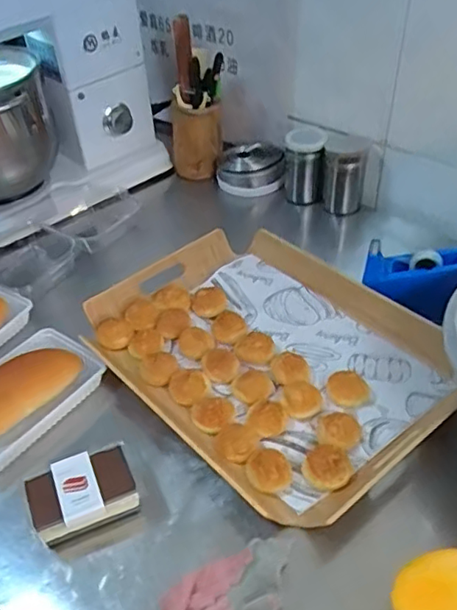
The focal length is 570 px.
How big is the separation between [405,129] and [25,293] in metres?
0.620

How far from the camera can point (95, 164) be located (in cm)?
104.9

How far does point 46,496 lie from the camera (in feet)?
1.840

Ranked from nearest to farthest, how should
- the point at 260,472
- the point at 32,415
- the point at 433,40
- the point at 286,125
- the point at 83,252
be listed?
1. the point at 260,472
2. the point at 32,415
3. the point at 433,40
4. the point at 83,252
5. the point at 286,125

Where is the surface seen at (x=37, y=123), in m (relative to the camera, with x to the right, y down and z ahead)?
(-0.373, -0.352, 1.121)

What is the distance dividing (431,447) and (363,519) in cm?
11.7

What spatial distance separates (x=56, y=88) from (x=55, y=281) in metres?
0.370

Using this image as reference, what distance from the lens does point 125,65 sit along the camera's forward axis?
989mm

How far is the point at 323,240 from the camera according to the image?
104.6 cm

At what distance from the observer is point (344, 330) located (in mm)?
762

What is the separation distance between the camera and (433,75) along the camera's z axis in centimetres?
85.0

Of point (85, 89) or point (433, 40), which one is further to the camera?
point (85, 89)

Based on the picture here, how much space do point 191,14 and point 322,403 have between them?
757 mm

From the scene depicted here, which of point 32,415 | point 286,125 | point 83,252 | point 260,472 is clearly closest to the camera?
point 260,472

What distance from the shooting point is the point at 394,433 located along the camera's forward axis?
2.111 ft

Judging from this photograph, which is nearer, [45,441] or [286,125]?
[45,441]

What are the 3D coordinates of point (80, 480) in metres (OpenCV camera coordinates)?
(-0.150, 0.179, 0.562)

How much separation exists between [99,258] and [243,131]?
15.30 inches

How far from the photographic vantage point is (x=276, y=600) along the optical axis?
502 millimetres

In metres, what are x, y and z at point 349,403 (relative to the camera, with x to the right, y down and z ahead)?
(0.139, 0.115, 0.673)

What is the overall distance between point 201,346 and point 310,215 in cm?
40.3

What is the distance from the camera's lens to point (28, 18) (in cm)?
86.1

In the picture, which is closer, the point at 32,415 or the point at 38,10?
the point at 32,415
